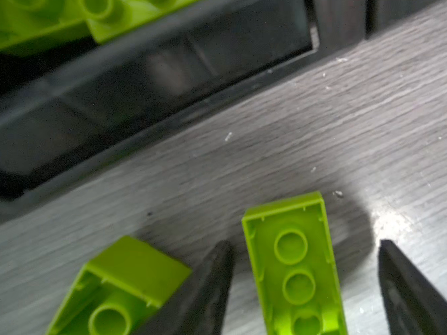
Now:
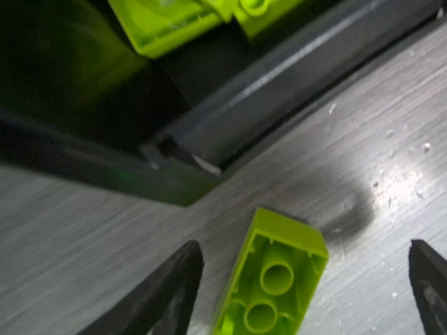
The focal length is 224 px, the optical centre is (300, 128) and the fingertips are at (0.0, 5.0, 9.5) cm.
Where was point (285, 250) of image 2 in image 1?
[122, 293]
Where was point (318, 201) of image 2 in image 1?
[202, 237]
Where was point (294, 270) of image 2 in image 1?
[131, 317]
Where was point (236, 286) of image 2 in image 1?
[56, 326]
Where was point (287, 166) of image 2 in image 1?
[172, 193]
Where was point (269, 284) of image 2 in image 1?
[100, 330]
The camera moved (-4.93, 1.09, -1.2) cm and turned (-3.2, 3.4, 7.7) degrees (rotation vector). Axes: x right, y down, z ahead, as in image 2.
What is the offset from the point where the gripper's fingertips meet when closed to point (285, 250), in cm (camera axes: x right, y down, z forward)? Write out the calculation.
In image 1: (122, 293)
Lens distortion: small
Without the rotation = (122, 293) rotated by (3.2, -3.4, -7.7) degrees = (131, 304)
Disparity in x = 131 - 285 = -154 px
Pixels from centre = 131 - 300 = -169 px
Depth = (focal length × move right - pixels from centre × move ahead) / disparity = (224 × (-4.93) - (-169) × (-1.2)) / (-154) = (-1104.32 - 202.8) / (-154) = -1307.12 / (-154) = 8.5 cm
Right of the camera ≈ -0.6 cm
Down from the camera ≈ 4.3 cm
From the fingertips = (right, down, depth) - fingertips = (-0.6, 4.3, 8.5) - (0.0, 5.0, 9.5) = (-0.6, -0.7, -1.0) cm
Would closing now pinch that exact spot? maybe
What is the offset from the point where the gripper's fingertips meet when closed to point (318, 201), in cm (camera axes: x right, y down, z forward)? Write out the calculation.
In image 1: (202, 237)
Lens distortion: small
Without the rotation = (202, 237) rotated by (3.2, -3.4, -7.7) degrees = (204, 237)
Disparity in x = 204 - 318 = -114 px
Pixels from centre = 204 - 300 = -96 px
Depth = (focal length × move right - pixels from centre × move ahead) / disparity = (224 × (-4.93) - (-96) × (-1.2)) / (-114) = (-1104.32 - 115.2) / (-114) = -1219.52 / (-114) = 10.7 cm
Right of the camera ≈ 0.8 cm
Down from the camera ≈ 3.3 cm
From the fingertips = (right, down, depth) - fingertips = (0.8, 3.3, 10.7) - (0.0, 5.0, 9.5) = (0.8, -1.7, 1.2) cm
Would closing now pinch that exact spot? no
